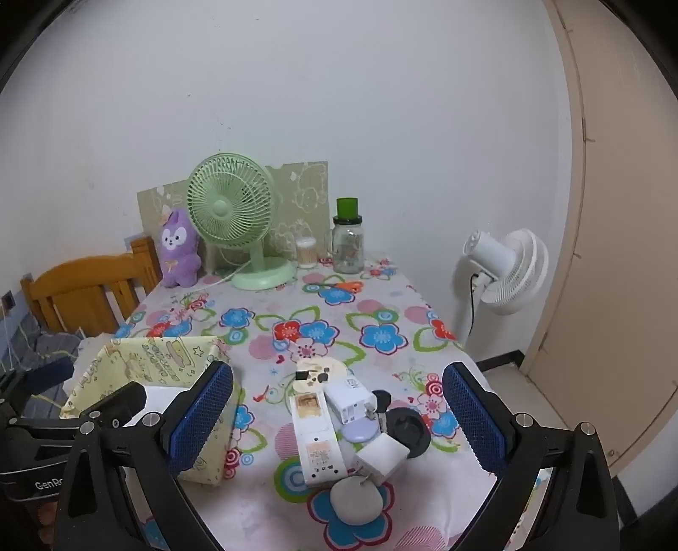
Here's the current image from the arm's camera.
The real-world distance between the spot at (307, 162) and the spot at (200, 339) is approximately 55 cm.
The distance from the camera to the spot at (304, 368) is 36 cm.
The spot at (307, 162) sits 64 cm from the camera.
